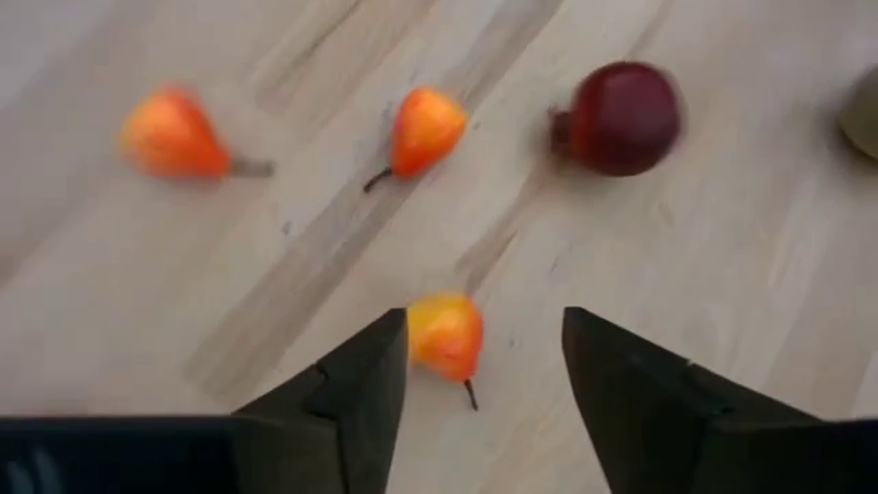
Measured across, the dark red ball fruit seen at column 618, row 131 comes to 44 millimeters.
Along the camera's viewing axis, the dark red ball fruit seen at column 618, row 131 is 174 millimeters out.
